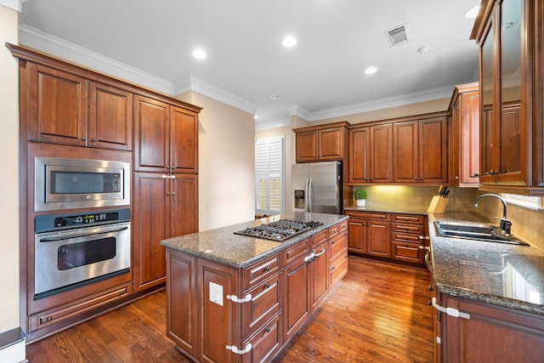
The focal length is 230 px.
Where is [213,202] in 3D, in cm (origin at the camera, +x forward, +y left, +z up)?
(372, 96, -35)

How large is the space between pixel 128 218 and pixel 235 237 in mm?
1367

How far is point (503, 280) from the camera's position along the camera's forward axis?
44.6 inches

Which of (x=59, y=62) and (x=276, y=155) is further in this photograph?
(x=276, y=155)

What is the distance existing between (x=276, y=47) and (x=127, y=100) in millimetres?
1796

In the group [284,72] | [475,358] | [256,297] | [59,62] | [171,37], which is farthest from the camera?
[284,72]

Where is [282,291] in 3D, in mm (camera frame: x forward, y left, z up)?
(1777, -84, -862)

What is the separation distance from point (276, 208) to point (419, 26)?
13.9 feet

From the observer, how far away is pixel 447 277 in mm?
1175

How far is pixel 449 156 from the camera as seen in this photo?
3.54 meters

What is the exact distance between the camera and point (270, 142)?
18.6ft

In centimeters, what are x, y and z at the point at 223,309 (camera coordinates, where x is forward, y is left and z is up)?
(146, 31, -82)

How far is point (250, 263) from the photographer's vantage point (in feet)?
4.69

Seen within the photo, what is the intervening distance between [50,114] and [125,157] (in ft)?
2.24

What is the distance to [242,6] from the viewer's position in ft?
6.65

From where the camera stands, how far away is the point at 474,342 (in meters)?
1.04

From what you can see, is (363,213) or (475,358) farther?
(363,213)

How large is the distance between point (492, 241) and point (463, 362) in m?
1.25

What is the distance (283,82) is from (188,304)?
3.26 meters

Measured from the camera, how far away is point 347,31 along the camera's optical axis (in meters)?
2.38

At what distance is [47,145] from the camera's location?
1.96 meters

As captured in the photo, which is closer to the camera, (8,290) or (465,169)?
(8,290)

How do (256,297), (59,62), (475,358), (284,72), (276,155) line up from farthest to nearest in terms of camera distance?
(276,155) > (284,72) > (59,62) > (256,297) > (475,358)
